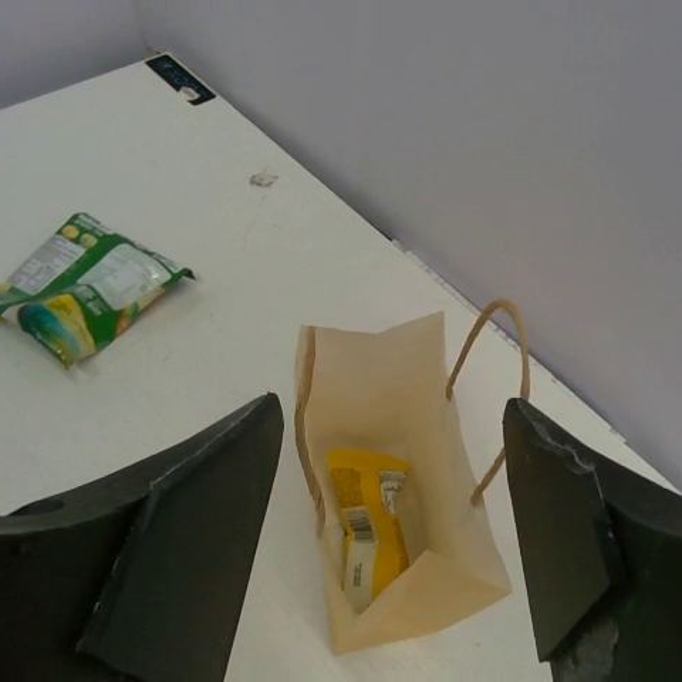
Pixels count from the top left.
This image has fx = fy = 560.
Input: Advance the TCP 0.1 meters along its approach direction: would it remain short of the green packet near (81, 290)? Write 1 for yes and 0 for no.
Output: 1
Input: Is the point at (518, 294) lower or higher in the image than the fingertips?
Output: higher
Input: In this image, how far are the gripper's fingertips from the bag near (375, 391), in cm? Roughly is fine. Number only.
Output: 21
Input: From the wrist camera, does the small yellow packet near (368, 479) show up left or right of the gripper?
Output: left
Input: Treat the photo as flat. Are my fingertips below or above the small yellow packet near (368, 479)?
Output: above
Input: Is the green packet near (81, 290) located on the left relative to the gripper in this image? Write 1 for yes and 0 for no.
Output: 1
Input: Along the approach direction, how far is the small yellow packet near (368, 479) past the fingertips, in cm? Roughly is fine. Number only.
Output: 11
